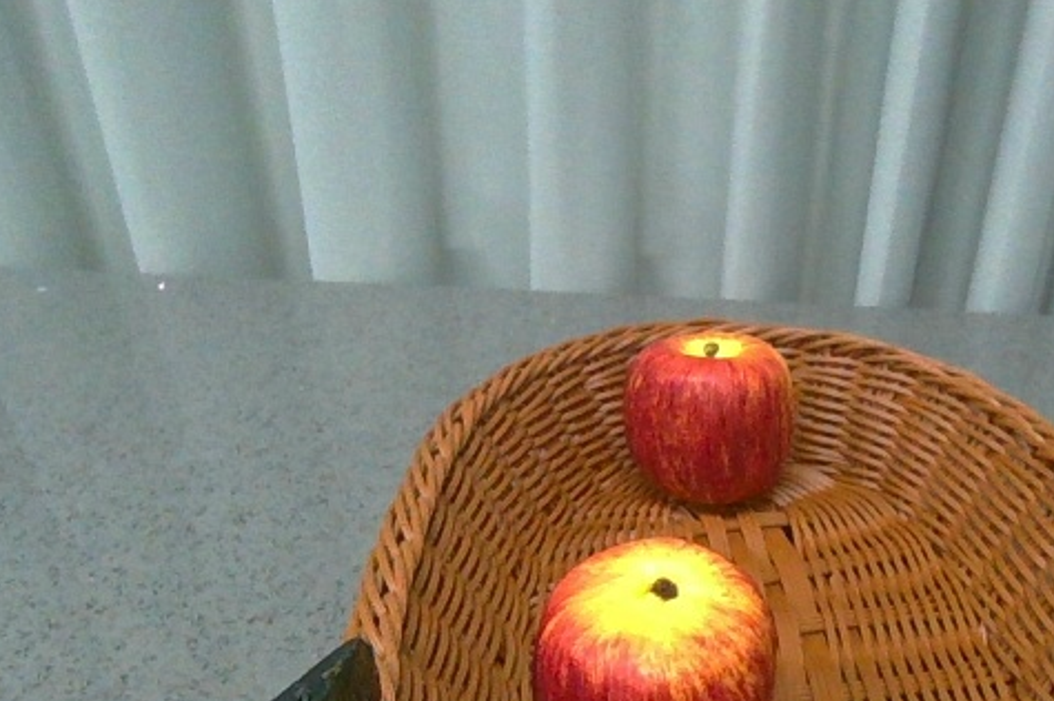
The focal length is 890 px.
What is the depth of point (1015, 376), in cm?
55.3
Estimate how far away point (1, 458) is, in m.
0.428
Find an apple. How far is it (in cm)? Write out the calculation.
Position in the image: (657, 644)
Opposite edges: (533, 682), (773, 682)
Size in pixels = 773 - 533 = 240 px
Real size ≈ 6.3 cm
Distance = focal length · real size / size in pixels = 890 · 6.3 / 240 = 23.4 cm
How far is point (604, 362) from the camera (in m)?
0.400
